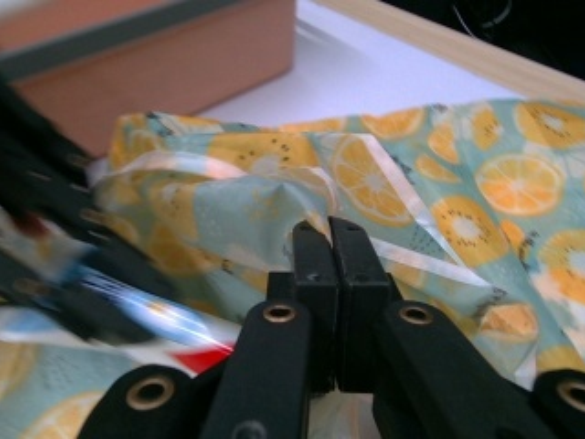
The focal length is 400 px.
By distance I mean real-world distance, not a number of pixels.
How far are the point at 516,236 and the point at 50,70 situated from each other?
0.910ft

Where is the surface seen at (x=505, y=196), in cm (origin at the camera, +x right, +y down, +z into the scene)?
(13.0, -1.4, 24.4)

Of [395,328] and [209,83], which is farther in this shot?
[209,83]

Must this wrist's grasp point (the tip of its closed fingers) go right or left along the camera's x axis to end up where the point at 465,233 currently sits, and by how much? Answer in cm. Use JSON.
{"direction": "right", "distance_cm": 9.1}

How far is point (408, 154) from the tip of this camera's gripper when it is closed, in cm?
17.8

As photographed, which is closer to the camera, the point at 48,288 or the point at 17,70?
the point at 48,288

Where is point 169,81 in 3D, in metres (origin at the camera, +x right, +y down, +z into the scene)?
(-0.085, -0.095, 0.271)

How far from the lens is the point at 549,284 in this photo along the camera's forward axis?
20.7cm

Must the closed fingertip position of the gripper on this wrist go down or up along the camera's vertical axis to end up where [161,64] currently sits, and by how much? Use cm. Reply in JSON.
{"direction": "up", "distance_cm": 10.8}

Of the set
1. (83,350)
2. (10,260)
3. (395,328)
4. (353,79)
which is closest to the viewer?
(395,328)

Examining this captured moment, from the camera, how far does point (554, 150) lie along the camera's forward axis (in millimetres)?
257

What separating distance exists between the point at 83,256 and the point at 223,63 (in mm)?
201

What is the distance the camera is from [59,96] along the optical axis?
0.755 feet

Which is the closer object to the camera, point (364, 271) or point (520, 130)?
point (364, 271)

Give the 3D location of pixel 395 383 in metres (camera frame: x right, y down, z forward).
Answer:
(0.017, 0.026, 0.064)

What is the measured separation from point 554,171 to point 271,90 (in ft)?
0.705

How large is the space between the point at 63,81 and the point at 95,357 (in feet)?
0.512

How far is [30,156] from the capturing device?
5.65 inches

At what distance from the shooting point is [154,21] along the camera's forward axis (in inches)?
9.27

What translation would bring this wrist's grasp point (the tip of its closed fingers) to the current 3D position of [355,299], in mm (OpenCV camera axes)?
(5, 8, -38)

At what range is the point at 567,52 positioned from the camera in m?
1.394

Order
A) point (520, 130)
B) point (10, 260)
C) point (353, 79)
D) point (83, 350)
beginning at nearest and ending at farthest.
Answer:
point (10, 260)
point (83, 350)
point (520, 130)
point (353, 79)

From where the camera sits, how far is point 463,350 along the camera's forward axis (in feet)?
0.200

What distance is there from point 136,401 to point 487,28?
1761 mm

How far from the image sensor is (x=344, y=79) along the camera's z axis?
34.2 centimetres

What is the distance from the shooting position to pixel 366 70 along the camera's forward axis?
351mm

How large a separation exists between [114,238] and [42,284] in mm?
27
